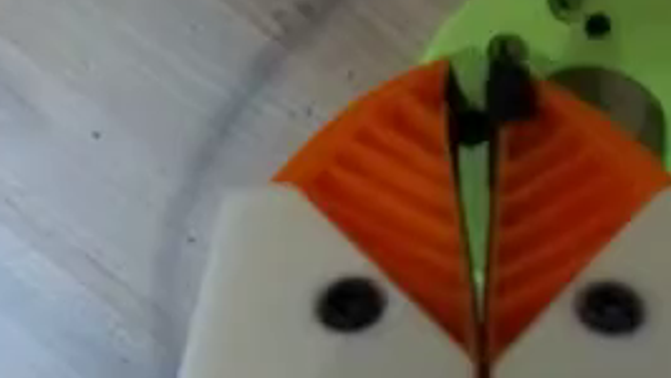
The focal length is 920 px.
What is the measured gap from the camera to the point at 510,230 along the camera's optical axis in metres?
0.161

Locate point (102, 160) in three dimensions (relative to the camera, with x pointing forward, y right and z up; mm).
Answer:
(273, -65, 9)

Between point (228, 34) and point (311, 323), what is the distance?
135mm

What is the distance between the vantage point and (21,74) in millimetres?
273

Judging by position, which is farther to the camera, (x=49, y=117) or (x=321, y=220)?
(x=49, y=117)

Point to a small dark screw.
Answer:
(490, 97)

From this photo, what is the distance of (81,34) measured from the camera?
266 mm

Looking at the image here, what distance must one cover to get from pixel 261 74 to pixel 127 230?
0.060 metres

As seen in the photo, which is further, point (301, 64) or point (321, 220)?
point (301, 64)

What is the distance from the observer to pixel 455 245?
15.9 centimetres

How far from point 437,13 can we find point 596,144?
0.084 meters

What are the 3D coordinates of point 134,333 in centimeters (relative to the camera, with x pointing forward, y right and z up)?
(28.2, -5.6, -4.1)

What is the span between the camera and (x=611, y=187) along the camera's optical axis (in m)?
0.163

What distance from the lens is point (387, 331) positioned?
5.38 inches

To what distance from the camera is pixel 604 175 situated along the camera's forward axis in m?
0.165

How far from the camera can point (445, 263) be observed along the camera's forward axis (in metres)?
0.155

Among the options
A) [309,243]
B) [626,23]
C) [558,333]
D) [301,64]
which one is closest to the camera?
[558,333]

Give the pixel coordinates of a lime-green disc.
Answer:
(654, 91)

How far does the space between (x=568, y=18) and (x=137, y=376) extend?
0.163 m
